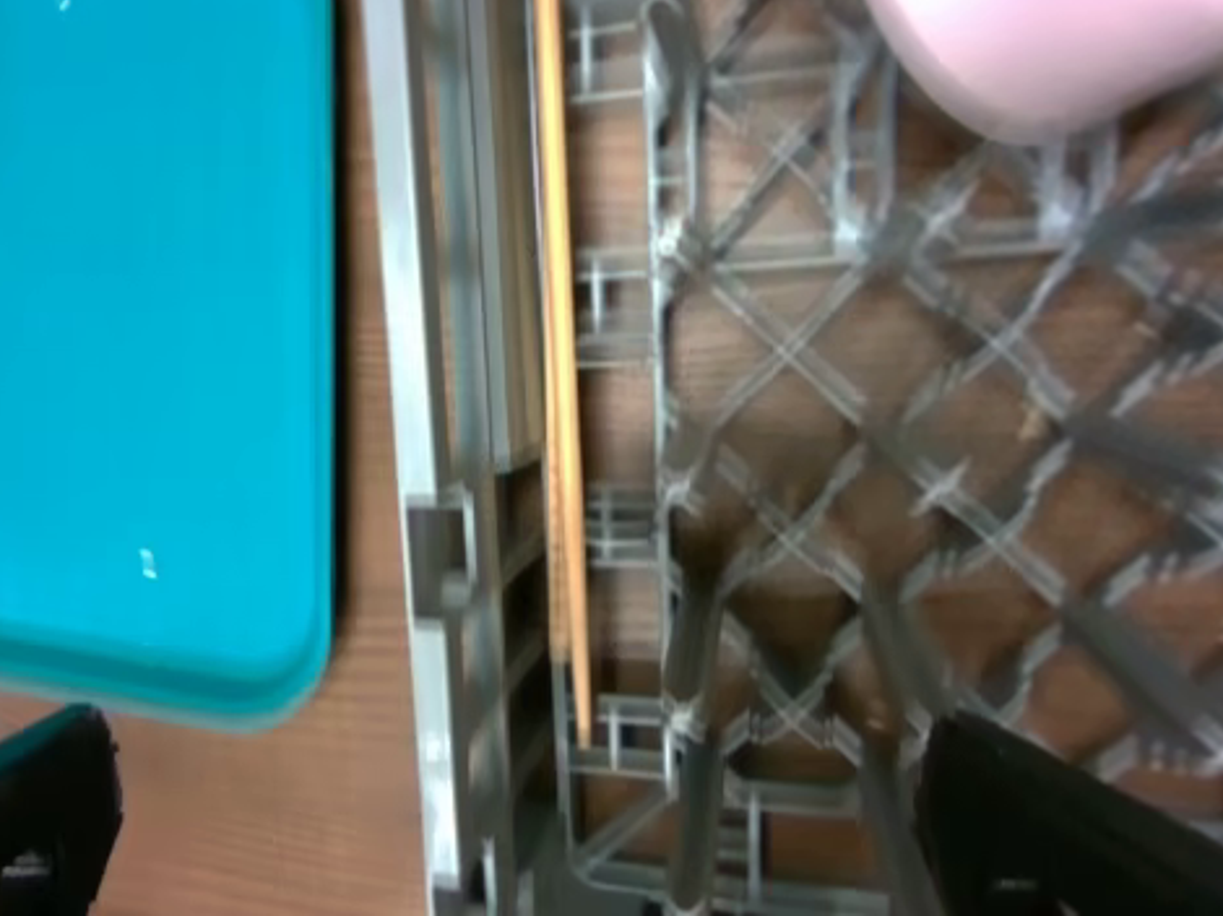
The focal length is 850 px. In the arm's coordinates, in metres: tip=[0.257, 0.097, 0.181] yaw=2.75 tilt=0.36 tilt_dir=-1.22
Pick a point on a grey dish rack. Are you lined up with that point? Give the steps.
Grey dish rack: pixel (966, 355)
Where the gripper would land: (661, 460)
Gap right in the picture ≈ 0.087 m
Gap up in the picture ≈ 0.035 m
Picture right, in the arm's axes = (cos(yaw), sin(yaw)) = (cos(2.75), sin(2.75)) = (-0.924, 0.382)
Picture up, in the arm's axes = (-sin(yaw), cos(yaw)) = (-0.382, -0.924)
Move = gap right × picture right + gap up × picture up = 0.087 × (-0.924, 0.382) + 0.035 × (-0.382, -0.924) = (-0.094, 0.001) m
Goal = tip + move = (0.257, 0.097) + (-0.094, 0.001) = (0.163, 0.098) m
Distance to move = √((-0.094)² + 0.001²) = 0.094 m
Lined up (within 0.02 m)? 0.094 ≥ 0.02, so no
